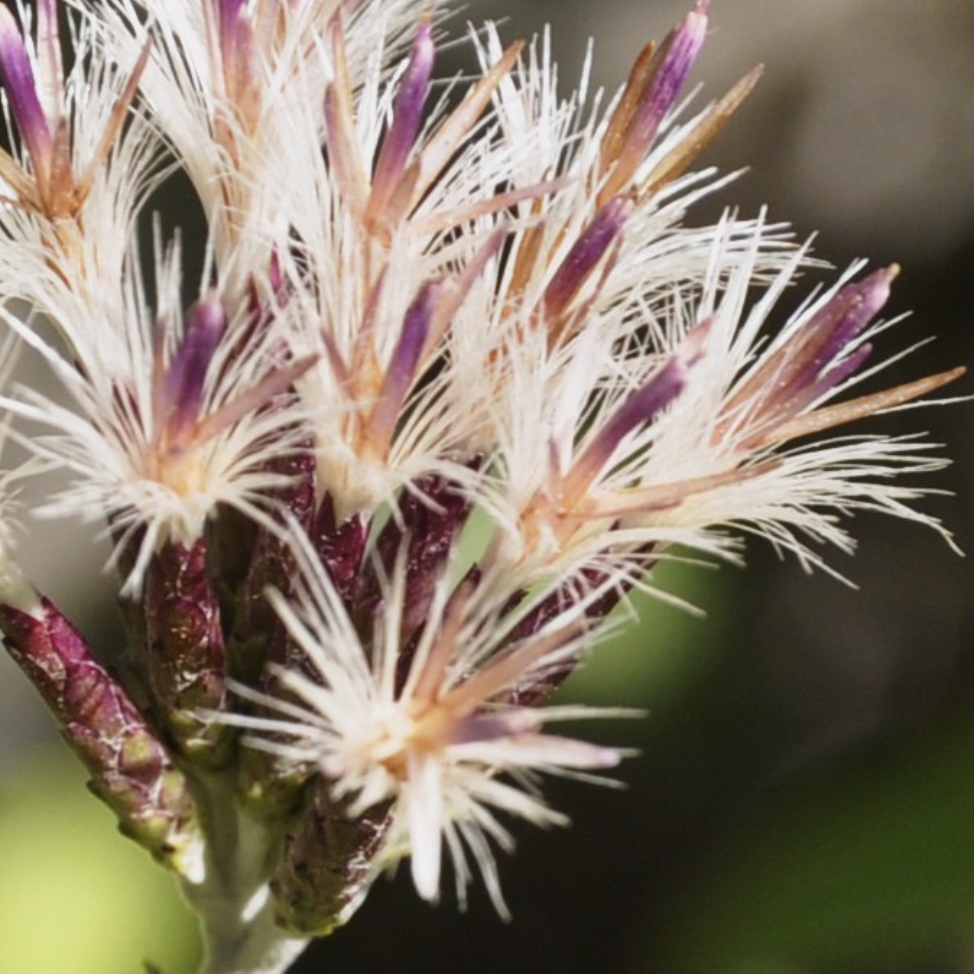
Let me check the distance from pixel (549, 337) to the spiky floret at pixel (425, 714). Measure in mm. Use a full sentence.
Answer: The Euclidean distance from pixel (549, 337) to the spiky floret at pixel (425, 714) measures 15 millimeters.
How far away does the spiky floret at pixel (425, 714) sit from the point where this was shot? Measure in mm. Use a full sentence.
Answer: The spiky floret at pixel (425, 714) is at a depth of 73 millimeters.
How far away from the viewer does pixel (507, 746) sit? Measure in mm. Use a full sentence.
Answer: Pixel (507, 746) appears at a camera distance of 71 millimeters.
